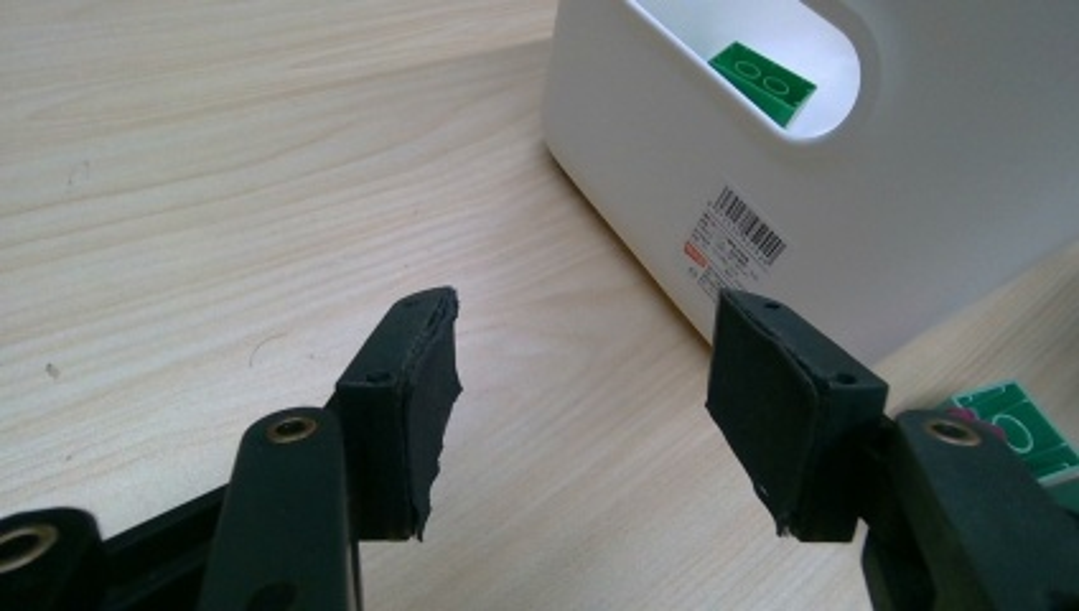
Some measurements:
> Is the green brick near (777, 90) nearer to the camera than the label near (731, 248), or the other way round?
That's the label.
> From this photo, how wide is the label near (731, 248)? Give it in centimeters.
It's about 2.7 cm across.
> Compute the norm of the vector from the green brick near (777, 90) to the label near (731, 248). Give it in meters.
About 0.148 m apart.
